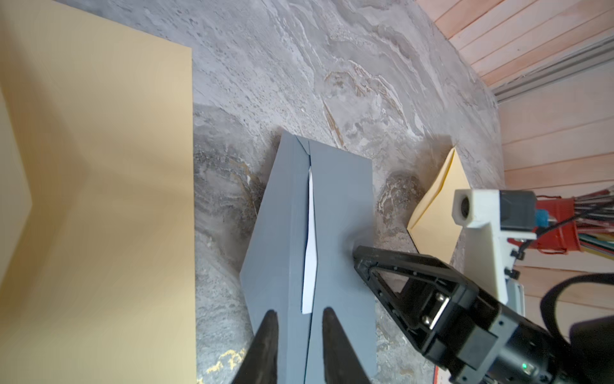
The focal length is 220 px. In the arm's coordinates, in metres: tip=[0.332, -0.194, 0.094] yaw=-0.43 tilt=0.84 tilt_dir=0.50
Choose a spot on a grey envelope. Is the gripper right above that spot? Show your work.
Grey envelope: at (271, 271)
Going straight down, the gripper lands at: (242, 285)
Offset right in the picture ≈ 0.023 m
Offset up in the picture ≈ 0.008 m
Picture right, in the arm's axes = (cos(yaw), sin(yaw)) = (cos(-0.43), sin(-0.43)) = (0.909, -0.417)
Picture up, in the arm's axes = (-sin(yaw), cos(yaw)) = (0.417, 0.909)
Move = offset right × picture right + offset up × picture up = 0.023 × (0.909, -0.417) + 0.008 × (0.417, 0.909) = (0.024, -0.002) m
Goal = tip + move = (0.332, -0.194) + (0.024, -0.002) = (0.356, -0.196) m
Distance to move = √(0.024² + (-0.002)²) = 0.024 m
Lined up (within 0.02 m)? 0.024 ≥ 0.02, so no
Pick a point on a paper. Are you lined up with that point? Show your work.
Paper: at (433, 229)
Going straight down, the gripper lands at: (242, 285)
Offset right in the picture ≈ 0.288 m
Offset up in the picture ≈ 0.042 m
Picture right, in the arm's axes = (cos(yaw), sin(yaw)) = (cos(-0.43), sin(-0.43)) = (0.909, -0.417)
Picture up, in the arm's axes = (-sin(yaw), cos(yaw)) = (0.417, 0.909)
Move = offset right × picture right + offset up × picture up = 0.288 × (0.909, -0.417) + 0.042 × (0.417, 0.909) = (0.279, -0.082) m
Goal = tip + move = (0.332, -0.194) + (0.279, -0.082) = (0.611, -0.276) m
Distance to move = √(0.279² + (-0.082)²) = 0.291 m
Lined up (within 0.02 m)? 0.291 ≥ 0.02, so no
